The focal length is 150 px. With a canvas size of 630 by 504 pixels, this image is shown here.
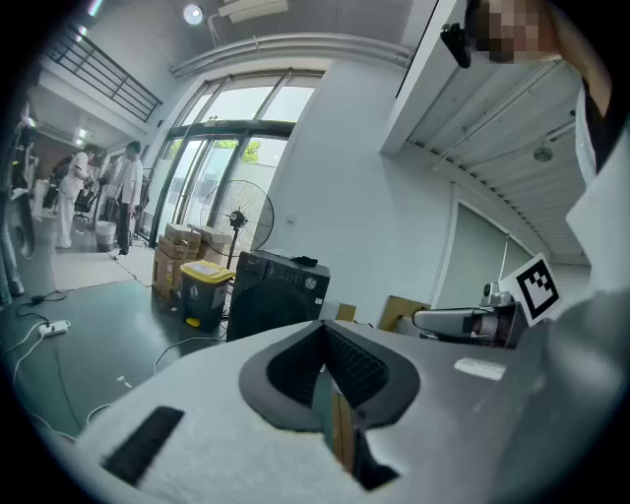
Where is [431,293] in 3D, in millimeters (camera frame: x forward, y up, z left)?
(1612, -581, -1463)

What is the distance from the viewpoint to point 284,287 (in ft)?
2.866

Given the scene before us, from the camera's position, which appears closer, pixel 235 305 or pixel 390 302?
pixel 235 305

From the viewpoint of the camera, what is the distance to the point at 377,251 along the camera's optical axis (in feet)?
5.383

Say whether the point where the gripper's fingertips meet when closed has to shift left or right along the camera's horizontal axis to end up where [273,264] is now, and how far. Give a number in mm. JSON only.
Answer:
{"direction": "left", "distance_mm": 284}

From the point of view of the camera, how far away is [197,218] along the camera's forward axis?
6.857 ft

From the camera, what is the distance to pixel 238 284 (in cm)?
89.3

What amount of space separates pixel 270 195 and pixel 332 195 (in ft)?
2.431

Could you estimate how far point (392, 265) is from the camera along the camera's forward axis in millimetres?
1634

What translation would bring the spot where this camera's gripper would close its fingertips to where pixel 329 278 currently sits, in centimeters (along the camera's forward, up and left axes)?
(77.2, -12.1, -5.6)

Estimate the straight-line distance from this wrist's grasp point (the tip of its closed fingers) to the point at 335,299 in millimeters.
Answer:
1655

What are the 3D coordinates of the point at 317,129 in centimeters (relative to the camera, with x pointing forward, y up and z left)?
(165.4, 158.6, 1.5)

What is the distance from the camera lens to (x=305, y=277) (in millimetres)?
872

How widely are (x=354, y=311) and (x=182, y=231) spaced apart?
80.18 inches

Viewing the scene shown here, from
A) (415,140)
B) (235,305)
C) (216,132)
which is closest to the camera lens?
(235,305)

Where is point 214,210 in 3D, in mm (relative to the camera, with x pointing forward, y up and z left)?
(2010, 611, 1635)

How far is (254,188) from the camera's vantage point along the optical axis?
1.440 metres

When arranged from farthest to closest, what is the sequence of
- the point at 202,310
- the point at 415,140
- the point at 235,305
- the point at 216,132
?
the point at 216,132
the point at 415,140
the point at 202,310
the point at 235,305

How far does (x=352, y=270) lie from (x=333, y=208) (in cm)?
74.4

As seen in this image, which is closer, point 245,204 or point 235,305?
point 235,305

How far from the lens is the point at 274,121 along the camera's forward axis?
6.358ft

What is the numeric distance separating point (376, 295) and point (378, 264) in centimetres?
37.5

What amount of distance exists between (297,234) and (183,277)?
3.943ft

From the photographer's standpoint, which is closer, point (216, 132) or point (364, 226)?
point (364, 226)

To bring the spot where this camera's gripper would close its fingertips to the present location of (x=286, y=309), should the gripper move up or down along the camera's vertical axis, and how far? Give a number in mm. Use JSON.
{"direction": "down", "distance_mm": 325}

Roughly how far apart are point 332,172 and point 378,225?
0.833 metres

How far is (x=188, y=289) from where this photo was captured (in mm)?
1000
